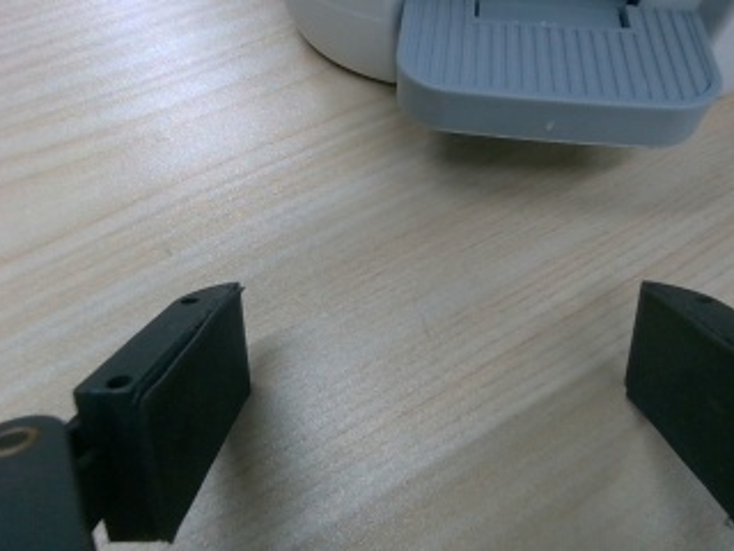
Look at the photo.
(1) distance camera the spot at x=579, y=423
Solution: 0.105 metres
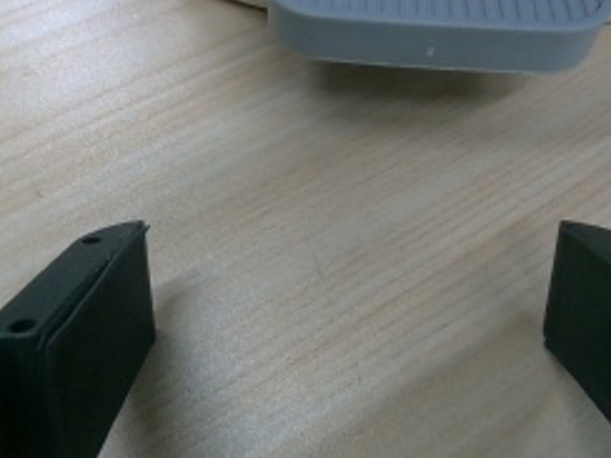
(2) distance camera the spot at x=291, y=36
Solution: 0.106 metres
